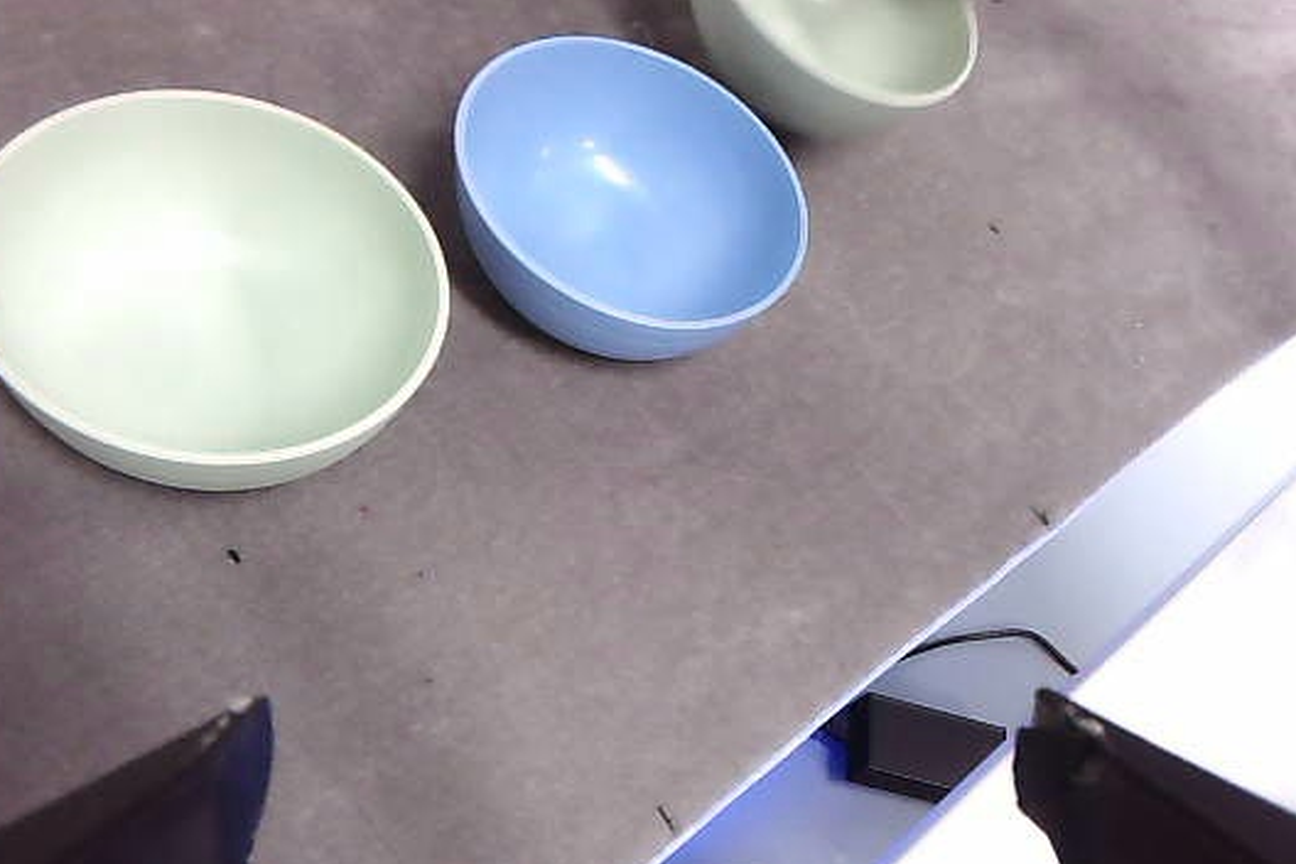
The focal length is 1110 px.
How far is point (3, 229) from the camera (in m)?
0.324
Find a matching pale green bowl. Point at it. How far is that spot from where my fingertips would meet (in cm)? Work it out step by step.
Where the fingertips would meet: at (659, 774), depth: about 12.3 cm
Matching pale green bowl: at (195, 285), depth: about 38.1 cm
Forward = object depth - fingertip depth = 38.1 - 12.3 = 25.8 cm
Right of the fingertips: about -15.6 cm
Down from the fingertips: about -10.5 cm
Straight-line distance = sqrt(forward^2 + right^2 + down^2) = sqrt(25.8^2 + (-15.6)^2 + (-10.5)^2) = 31.9 cm
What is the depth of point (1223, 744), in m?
0.442
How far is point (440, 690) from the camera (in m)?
0.352
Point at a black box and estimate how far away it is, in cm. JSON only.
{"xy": [929, 749], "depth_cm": 131.8}
